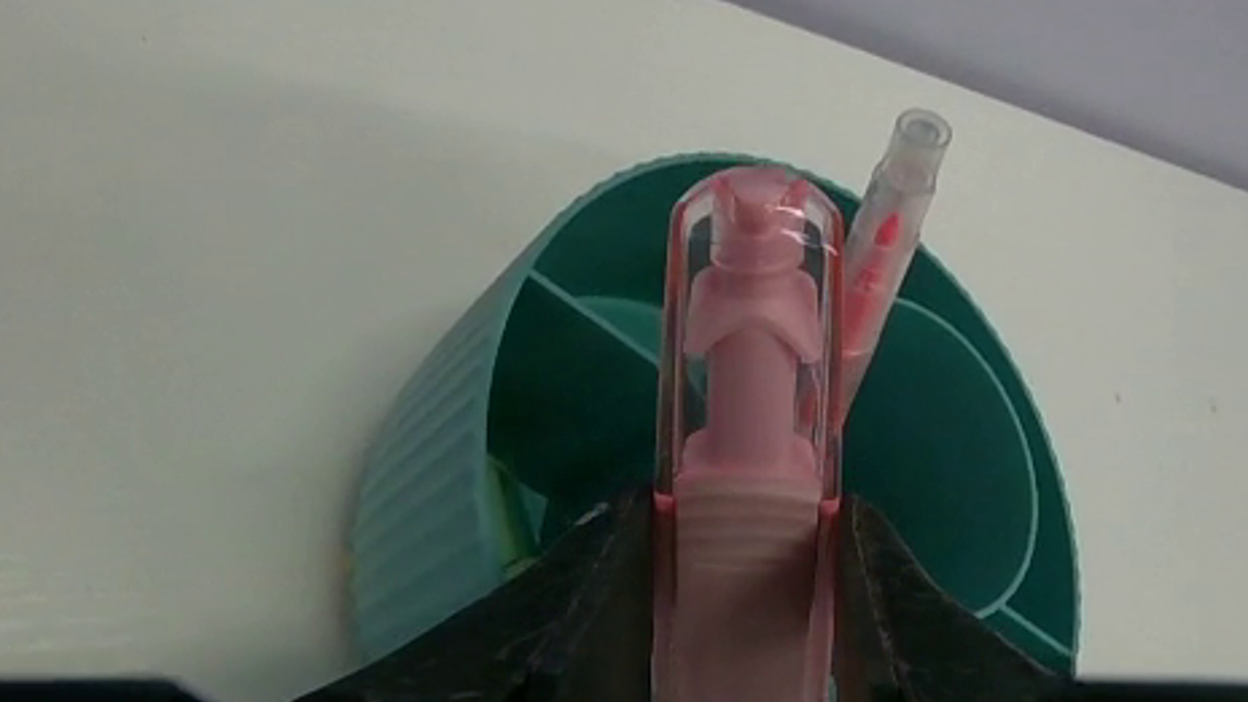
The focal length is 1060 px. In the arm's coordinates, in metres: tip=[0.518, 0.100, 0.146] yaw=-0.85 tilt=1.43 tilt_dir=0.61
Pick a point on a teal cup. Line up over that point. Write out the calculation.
Teal cup: at (520, 429)
Going straight down, the gripper lands at: (742, 523)
Error right in the image: about -0.007 m
Error up in the image: about 0.043 m
Image right, in the arm's axes = (cos(yaw), sin(yaw)) = (cos(-0.85), sin(-0.85)) = (0.660, -0.751)
Image up, in the arm's axes = (-sin(yaw), cos(yaw)) = (0.751, 0.660)
Move = error right * image right + error up * image up = -0.007 * (0.660, -0.751) + 0.043 * (0.751, 0.660) = (0.028, 0.034) m
Target = tip + move = (0.518, 0.100) + (0.028, 0.034) = (0.546, 0.134) m
Distance to move = sqrt(0.028^2 + 0.034^2) = 0.044 m
Lined up to begin with (within 0.02 m)? 0.044 >= 0.02, so no
